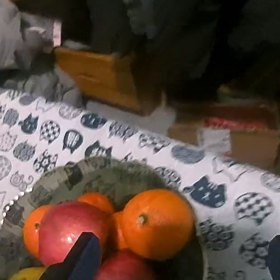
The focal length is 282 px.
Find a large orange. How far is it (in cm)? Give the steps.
Position in the image: (156, 224)
Opposite edges: (130, 249), (182, 198)
Span in the image = √((182 - 130)² + (249 - 198)²) = 73 px
Physical span ≈ 6.3 cm
Distance from the camera = focal length × physical span / span in the image = 282 × 6.3 / 73 = 24.3 cm
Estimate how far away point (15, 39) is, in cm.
61.4
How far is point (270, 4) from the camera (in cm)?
41.6
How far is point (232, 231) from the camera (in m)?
0.27
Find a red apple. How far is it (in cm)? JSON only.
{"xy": [70, 231], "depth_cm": 20.2}
